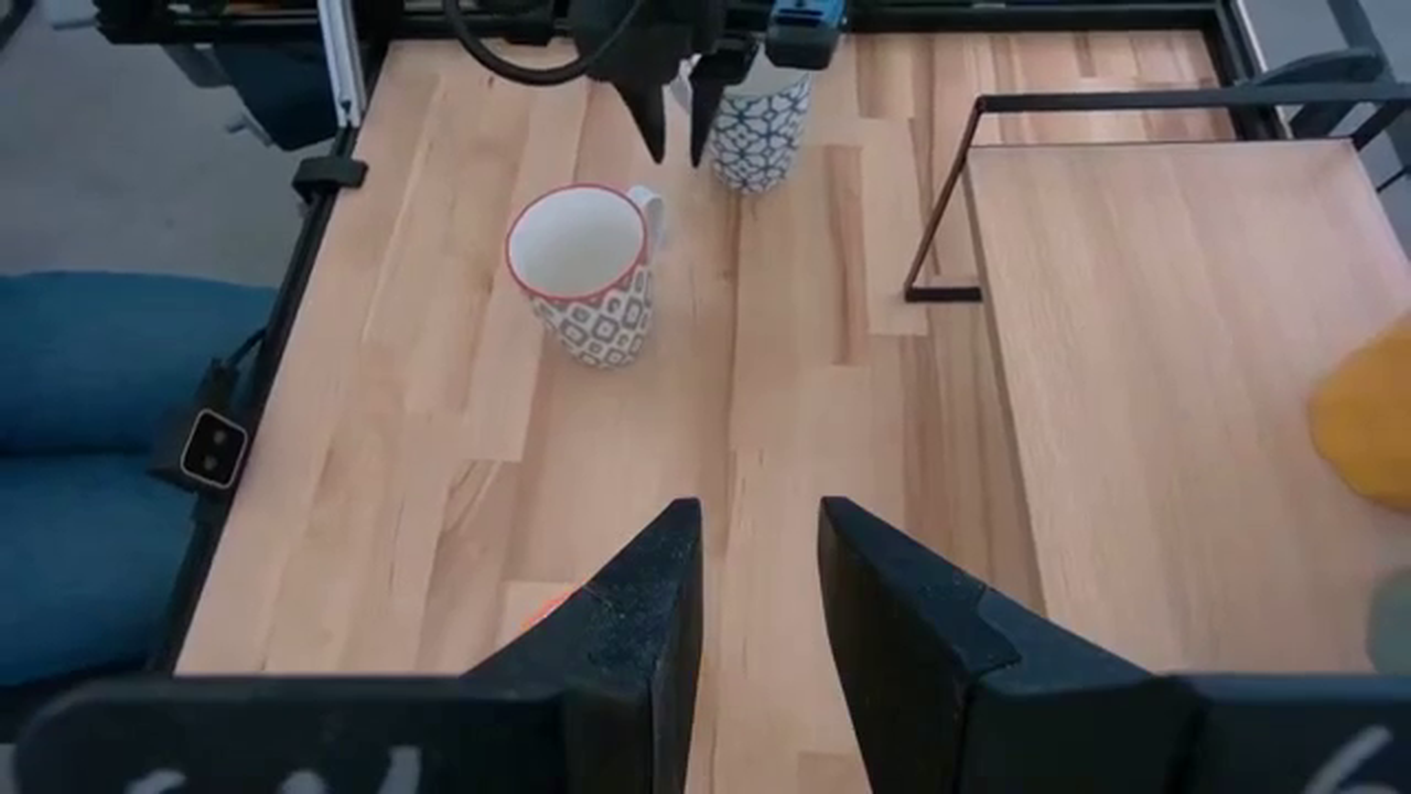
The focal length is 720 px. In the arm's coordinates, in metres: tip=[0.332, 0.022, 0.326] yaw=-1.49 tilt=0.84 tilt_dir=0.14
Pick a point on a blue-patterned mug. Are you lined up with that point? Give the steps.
Blue-patterned mug: at (759, 135)
Where the gripper would land, going straight down: (755, 705)
Gap right in the picture: about 0.013 m
Gap up in the picture: about 0.361 m
Picture right, in the arm's axes = (cos(yaw), sin(yaw)) = (cos(-1.49), sin(-1.49)) = (0.081, -0.997)
Picture up, in the arm's axes = (-sin(yaw), cos(yaw)) = (0.997, 0.081)
Move = gap right * picture right + gap up * picture up = 0.013 * (0.081, -0.997) + 0.361 * (0.997, 0.081) = (0.361, 0.016) m
Target = tip + move = (0.332, 0.022) + (0.361, 0.016) = (0.693, 0.038) m
Distance to move = sqrt(0.361^2 + 0.016^2) = 0.361 m
Lined up (within 0.02 m)? 0.361 >= 0.02, so no
